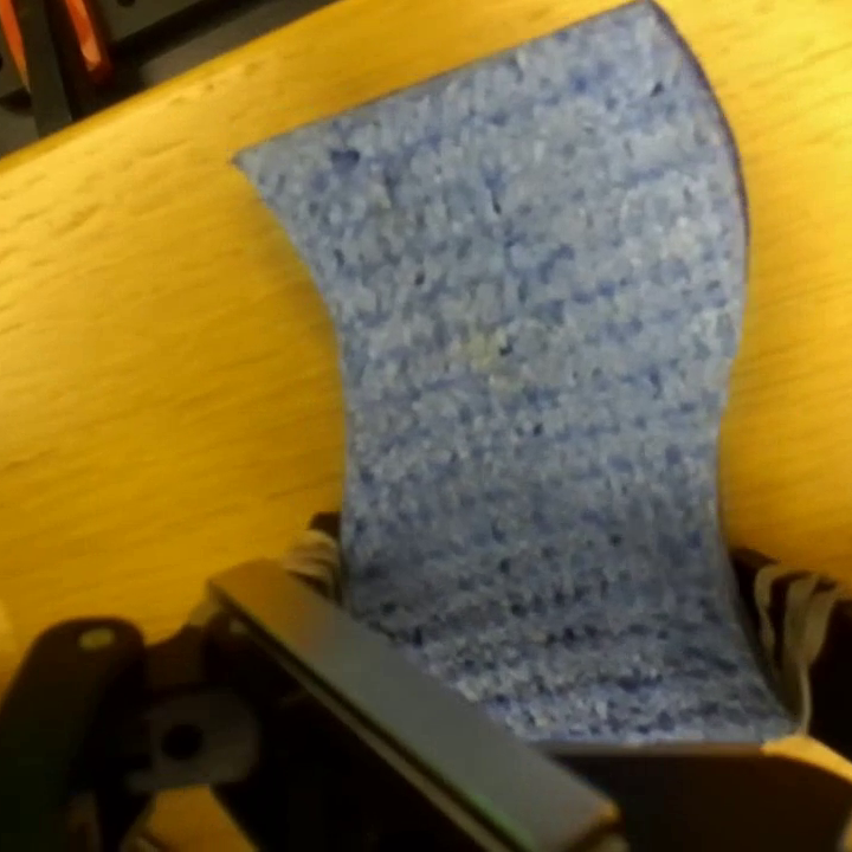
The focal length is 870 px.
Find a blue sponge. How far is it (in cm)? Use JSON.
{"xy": [537, 308], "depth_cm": 13.1}
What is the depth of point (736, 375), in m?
0.151
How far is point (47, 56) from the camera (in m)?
0.264
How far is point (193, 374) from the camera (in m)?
0.163
